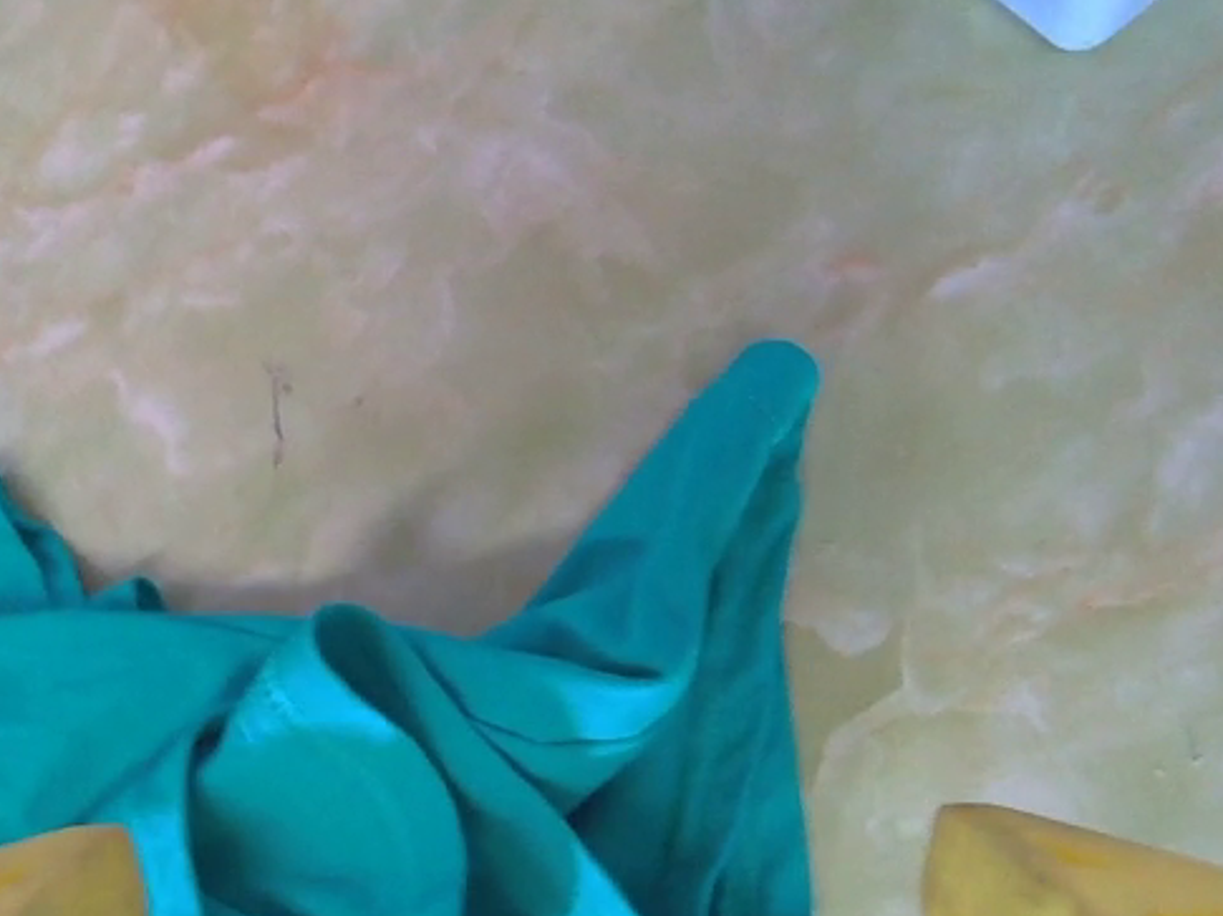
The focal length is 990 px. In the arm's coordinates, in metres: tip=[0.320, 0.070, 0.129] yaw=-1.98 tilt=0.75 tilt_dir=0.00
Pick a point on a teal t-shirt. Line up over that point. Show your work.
Teal t-shirt: pixel (460, 811)
Going straight down, the gripper lands at: (725, 791)
Error right in the image: about -0.046 m
Error up in the image: about -0.002 m
Image right, in the arm's axes = (cos(yaw), sin(yaw)) = (cos(-1.98), sin(-1.98)) = (-0.398, -0.917)
Image up, in the arm's axes = (-sin(yaw), cos(yaw)) = (0.917, -0.398)
Move = error right * image right + error up * image up = -0.046 * (-0.398, -0.917) + (-0.002) * (0.917, -0.398) = (0.016, 0.043) m
New position = tip + move = (0.320, 0.070) + (0.016, 0.043) = (0.336, 0.113) m
Length of the move = sqrt(0.016^2 + 0.043^2) = 0.046 m
Already lined up (within 0.02 m)? 0.046 >= 0.02, so no
